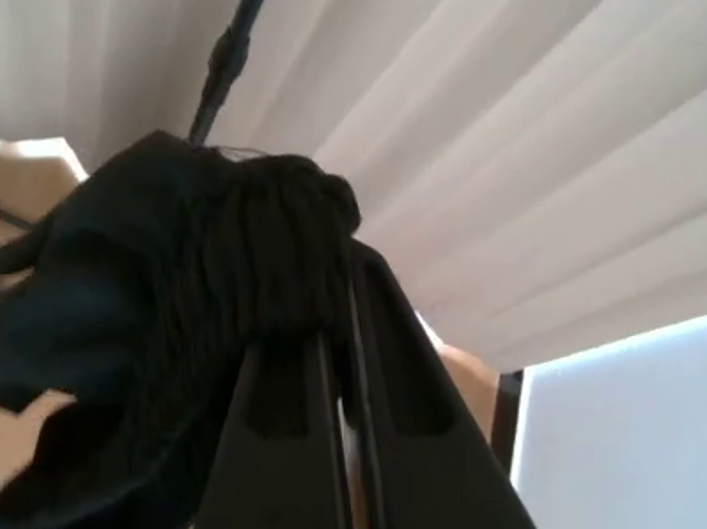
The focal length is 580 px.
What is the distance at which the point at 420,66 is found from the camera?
86.2 cm

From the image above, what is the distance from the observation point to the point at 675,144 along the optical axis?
85.6 cm

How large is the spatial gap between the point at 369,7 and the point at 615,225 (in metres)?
0.556

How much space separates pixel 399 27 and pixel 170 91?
475 millimetres

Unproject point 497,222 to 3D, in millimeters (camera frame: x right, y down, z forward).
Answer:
(262, -78, 1112)

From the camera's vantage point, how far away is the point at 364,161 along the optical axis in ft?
3.536

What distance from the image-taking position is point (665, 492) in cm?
107.1

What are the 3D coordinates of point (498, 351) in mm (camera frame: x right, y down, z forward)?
(372, 227, 1547)

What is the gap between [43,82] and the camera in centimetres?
106.6

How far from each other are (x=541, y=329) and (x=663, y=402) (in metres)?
0.302

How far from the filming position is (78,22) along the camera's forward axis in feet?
3.018

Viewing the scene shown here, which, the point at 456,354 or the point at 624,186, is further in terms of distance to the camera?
the point at 456,354

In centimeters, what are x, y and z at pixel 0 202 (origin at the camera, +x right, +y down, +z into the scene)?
(-76.8, -13.7, 117.6)

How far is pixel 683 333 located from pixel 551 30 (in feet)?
2.383

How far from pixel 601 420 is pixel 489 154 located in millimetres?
664

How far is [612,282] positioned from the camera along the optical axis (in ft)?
3.828

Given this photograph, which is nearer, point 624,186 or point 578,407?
point 624,186

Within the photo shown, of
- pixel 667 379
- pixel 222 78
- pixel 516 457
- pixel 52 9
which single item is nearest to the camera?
pixel 222 78

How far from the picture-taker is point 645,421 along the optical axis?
3.857ft

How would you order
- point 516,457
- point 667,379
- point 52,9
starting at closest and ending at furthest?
point 52,9, point 667,379, point 516,457

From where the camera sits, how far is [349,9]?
0.828 metres

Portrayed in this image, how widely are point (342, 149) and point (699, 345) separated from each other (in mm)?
762

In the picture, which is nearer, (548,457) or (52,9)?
(52,9)
